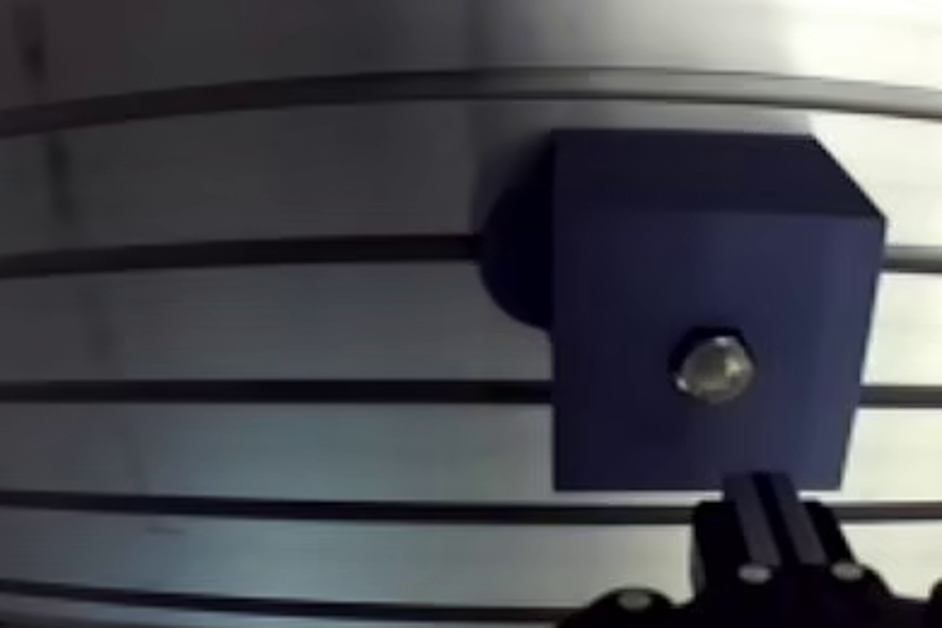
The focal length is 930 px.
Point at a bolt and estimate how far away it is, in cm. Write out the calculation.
Pixel: (716, 368)
Edge pixels: (675, 369), (754, 369)
Size in the image = 754 − 675 = 79 px
Physical size ≈ 1.9 cm
Distance = focal length × physical size ÷ size in the image = 930 × 1.9 ÷ 79 = 22.4 cm
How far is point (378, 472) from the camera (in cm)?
31.5
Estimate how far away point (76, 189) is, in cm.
25.4
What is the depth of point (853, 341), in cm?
21.1
